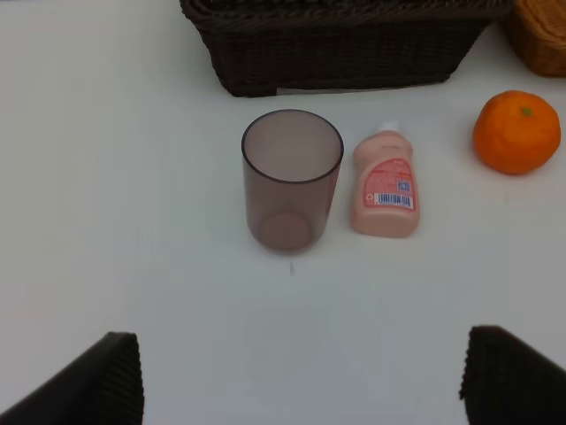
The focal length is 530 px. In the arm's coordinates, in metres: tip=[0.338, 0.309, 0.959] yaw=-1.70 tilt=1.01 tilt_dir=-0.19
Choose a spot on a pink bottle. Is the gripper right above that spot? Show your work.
Pink bottle: at (386, 210)
Going straight down, the gripper lands: below the picture
Offset right in the picture: about 0.094 m
Offset up in the picture: about 0.192 m
Picture right, in the arm's axes = (cos(yaw), sin(yaw)) = (cos(-1.70), sin(-1.70)) = (-0.129, -0.992)
Picture up, in the arm's axes = (-sin(yaw), cos(yaw)) = (0.992, -0.129)
Move = offset right * picture right + offset up * picture up = 0.094 * (-0.129, -0.992) + 0.192 * (0.992, -0.129) = (0.178, -0.118) m
New position = tip + move = (0.338, 0.309) + (0.178, -0.118) = (0.516, 0.191) m
Distance to move = sqrt(0.178^2 + (-0.118)^2) = 0.214 m
Lined up (within 0.02 m)? 0.214 >= 0.02, so no
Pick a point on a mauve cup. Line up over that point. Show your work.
Mauve cup: at (292, 148)
Going straight down, the gripper lands: below the picture
Offset right in the picture: about 0.018 m
Offset up in the picture: about 0.206 m
Picture right, in the arm's axes = (cos(yaw), sin(yaw)) = (cos(-1.70), sin(-1.70)) = (-0.129, -0.992)
Picture up, in the arm's axes = (-sin(yaw), cos(yaw)) = (0.992, -0.129)
Move = offset right * picture right + offset up * picture up = 0.018 * (-0.129, -0.992) + 0.206 * (0.992, -0.129) = (0.202, -0.044) m
New position = tip + move = (0.338, 0.309) + (0.202, -0.044) = (0.540, 0.265) m
Distance to move = sqrt(0.202^2 + (-0.044)^2) = 0.207 m
Lined up already (within 0.02 m)? 0.207 >= 0.02, so no
